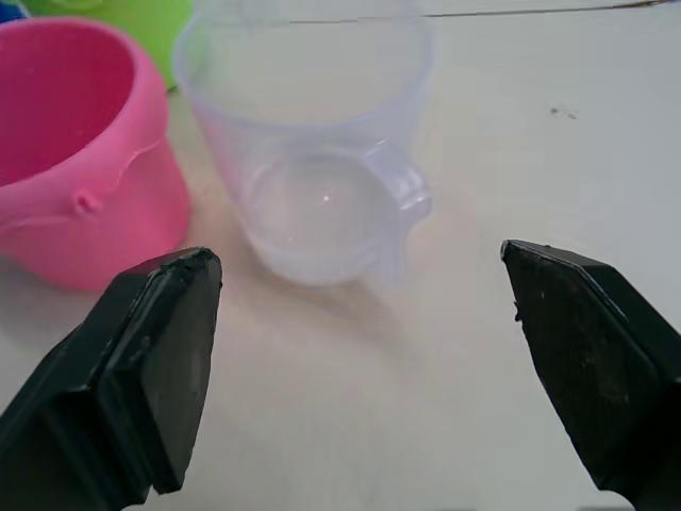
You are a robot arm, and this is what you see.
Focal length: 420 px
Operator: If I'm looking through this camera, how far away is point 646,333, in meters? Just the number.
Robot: 0.059
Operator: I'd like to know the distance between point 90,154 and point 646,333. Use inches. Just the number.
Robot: 6.5
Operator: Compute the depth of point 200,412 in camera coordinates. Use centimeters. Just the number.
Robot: 7.6
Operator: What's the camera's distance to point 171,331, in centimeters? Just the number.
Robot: 6.4
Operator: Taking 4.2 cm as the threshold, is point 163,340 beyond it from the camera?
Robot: yes
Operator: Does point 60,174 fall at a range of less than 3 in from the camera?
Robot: no
